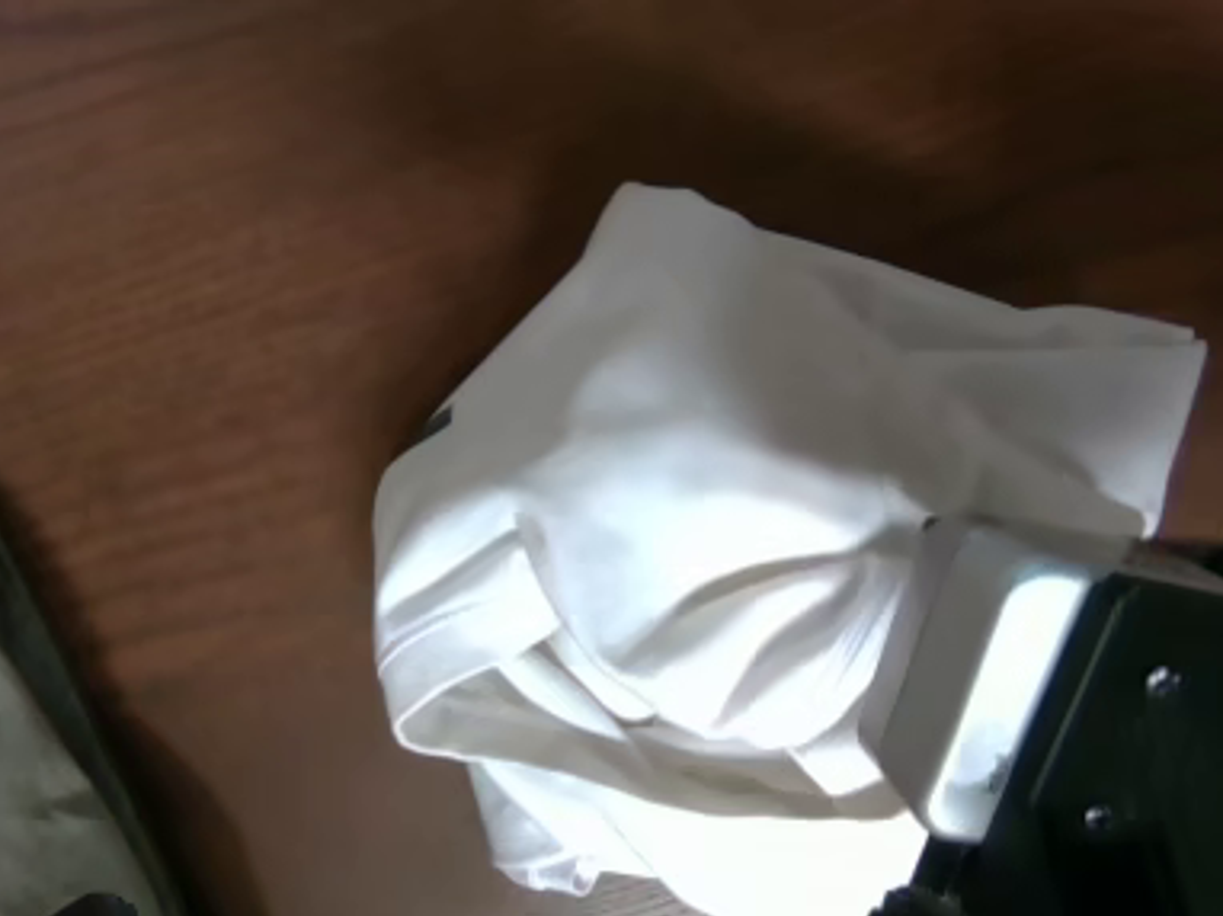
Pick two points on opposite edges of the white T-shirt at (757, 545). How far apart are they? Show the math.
Physical span ≈ 19.0 cm
Edge pixels: (666, 879), (838, 253)
Span in the image = √((838 - 666)² + (879 - 253)²) = 649 px
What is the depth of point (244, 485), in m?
0.348
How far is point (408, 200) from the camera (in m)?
0.342
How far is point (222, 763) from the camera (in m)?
0.352
